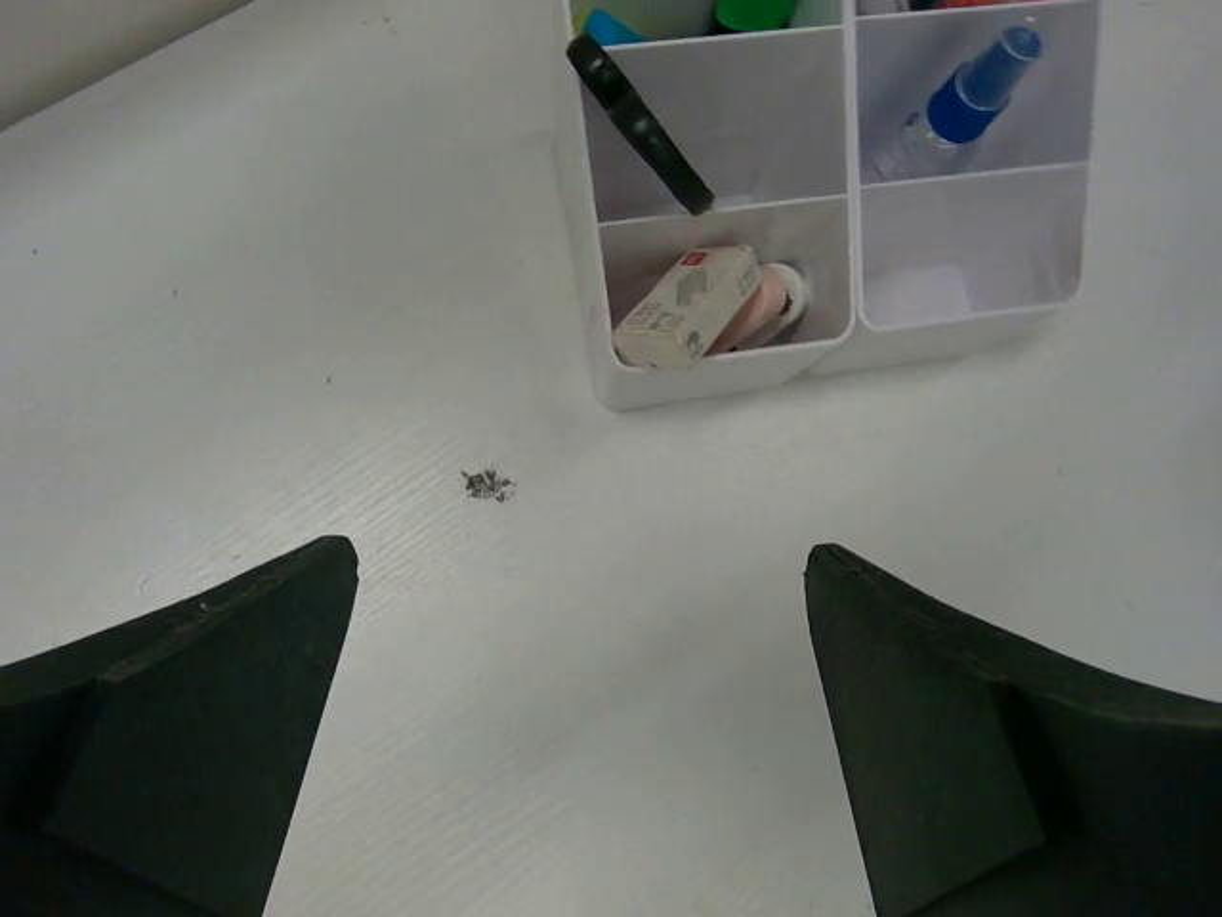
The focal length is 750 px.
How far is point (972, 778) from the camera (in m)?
0.08
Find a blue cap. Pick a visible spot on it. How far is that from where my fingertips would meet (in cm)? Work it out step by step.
Where the fingertips would meet: pixel (575, 555), depth ≈ 14.9 cm
Blue cap: pixel (974, 96), depth ≈ 25.1 cm
Ahead = object depth - fingertip depth = 25.1 - 14.9 = 10.2 cm
Right of the fingertips ≈ 13.2 cm
Down from the fingertips ≈ -14.4 cm
Straight-line distance = √(ahead² + right² + down²) = √(10.2² + 13.2² + (-14.4)²) = 22.0 cm
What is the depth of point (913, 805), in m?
0.10
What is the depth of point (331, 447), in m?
0.33
